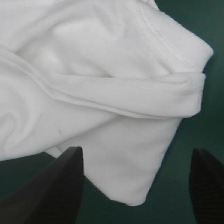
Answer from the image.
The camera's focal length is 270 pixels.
[request] Is the gripper lined up with the white T-shirt located at (68, 86) to within 3 centimetres? Reply YES or NO.
[reply] NO
[request] Tell me how much farther the gripper must advance to line up with the white T-shirt located at (68, 86).
[reply] Roughly 8.9 centimetres ahead of the tips.
